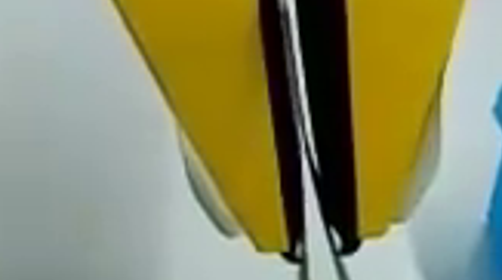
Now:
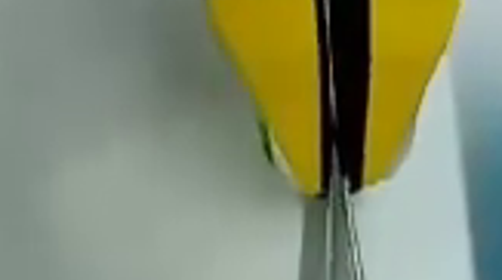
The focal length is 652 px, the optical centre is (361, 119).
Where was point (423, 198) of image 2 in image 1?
out of view
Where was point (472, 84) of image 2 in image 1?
[429, 239]
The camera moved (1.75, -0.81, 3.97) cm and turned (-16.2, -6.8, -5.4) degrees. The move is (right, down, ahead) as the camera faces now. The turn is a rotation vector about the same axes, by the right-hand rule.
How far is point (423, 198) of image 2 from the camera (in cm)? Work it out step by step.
Same point in image 1: out of view, so can't triangulate
Depth: about 15.3 cm
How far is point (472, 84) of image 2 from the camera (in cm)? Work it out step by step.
Same point in image 1: (429, 239)
Lens distortion: small
With the camera's turn undone = (429, 239) rotated by (16.2, 6.8, 5.4) degrees = (505, 63)
Parallax in x = 505 - 472 = 33 px
Pixels from centre = 505 - 361 = 144 px
Depth = (focal length * move right - pixels from centre * move ahead) / parallax = (652 * 1.75 - 144 * 3.97) / 33 = (1141 - 571.68) / 33 = 569.32 / 33 = 17.3 cm
